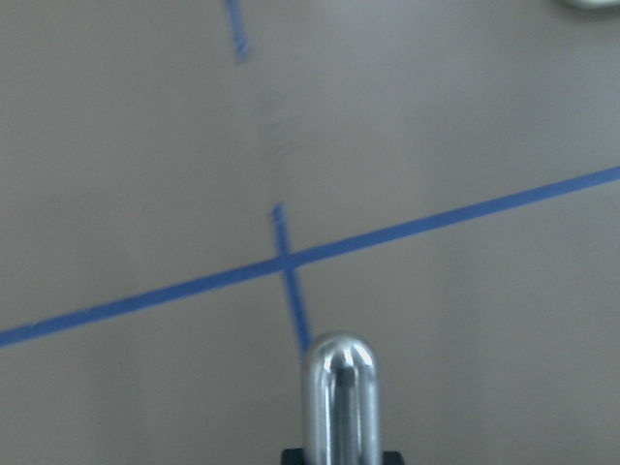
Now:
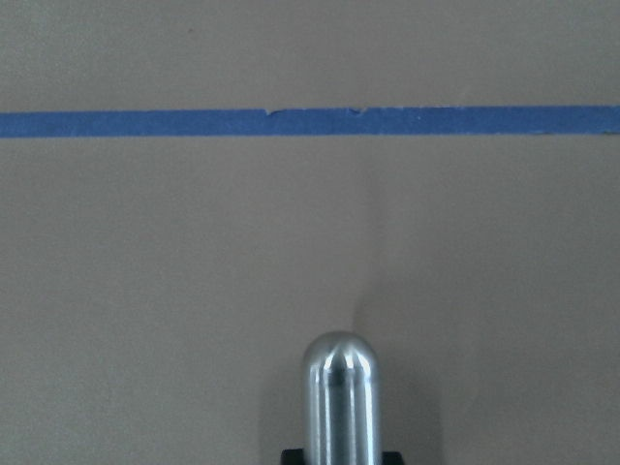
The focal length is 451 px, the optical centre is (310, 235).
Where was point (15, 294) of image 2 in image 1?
out of view
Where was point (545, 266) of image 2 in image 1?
[224, 352]
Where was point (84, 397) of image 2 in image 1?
out of view
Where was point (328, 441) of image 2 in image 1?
moved
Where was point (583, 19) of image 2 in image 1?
[209, 221]
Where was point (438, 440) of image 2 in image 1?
out of view
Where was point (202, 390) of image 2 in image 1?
out of view
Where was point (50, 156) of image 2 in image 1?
out of view
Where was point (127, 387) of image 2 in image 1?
out of view
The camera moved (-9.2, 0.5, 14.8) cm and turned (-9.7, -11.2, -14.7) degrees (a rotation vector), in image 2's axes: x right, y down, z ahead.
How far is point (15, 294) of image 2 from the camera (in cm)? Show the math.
In image 1: out of view, so can't triangulate
Estimated depth ≈ 17.9 cm
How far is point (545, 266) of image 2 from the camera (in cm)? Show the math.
In image 1: (224, 352)
Lens distortion: small
Corrected for the turn = (224, 352) rotated by (9.7, 11.2, 14.7) degrees = (297, 259)
Parallax in x = 297 − 545 = -248 px
Pixels from centre = 297 − 310 = -13 px
Depth = (focal length × move right − pixels from centre × move ahead) / parallax = (451 × (-9.2) − (-13) × 14.8) / (-248) = (-4149.2 − (-192.4)) / (-248) = -3956.8 / (-248) = 16.0 cm
